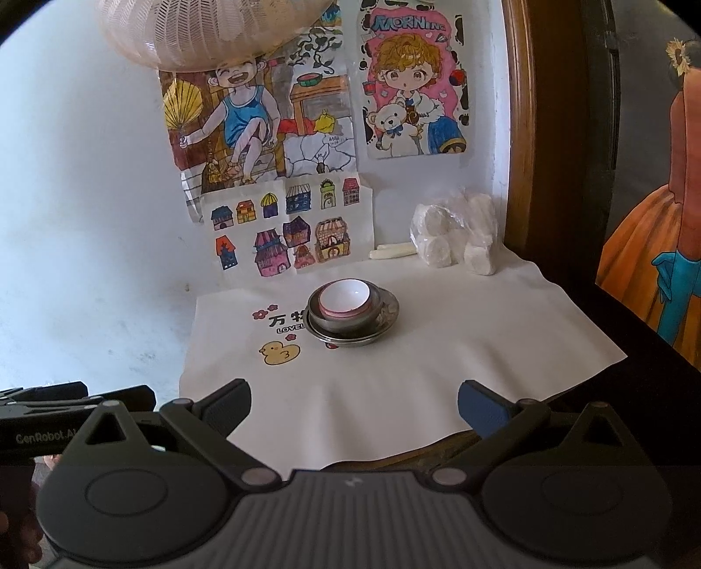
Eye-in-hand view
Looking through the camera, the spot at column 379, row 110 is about 0.62 meters away.
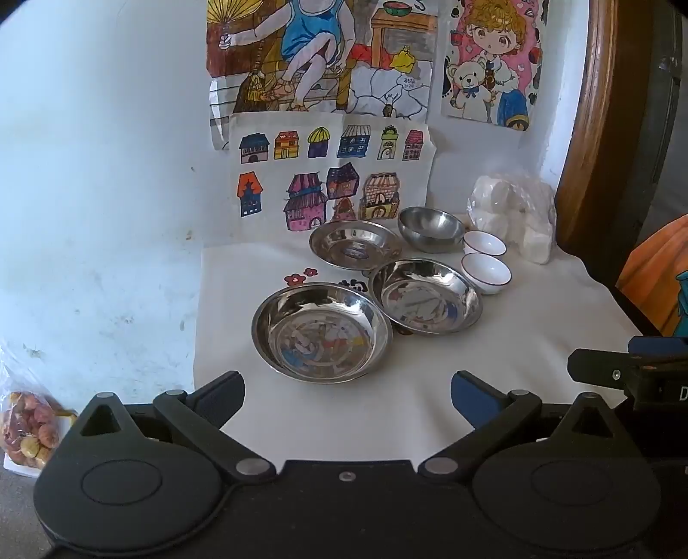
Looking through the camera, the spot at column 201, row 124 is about 0.42 meters away.
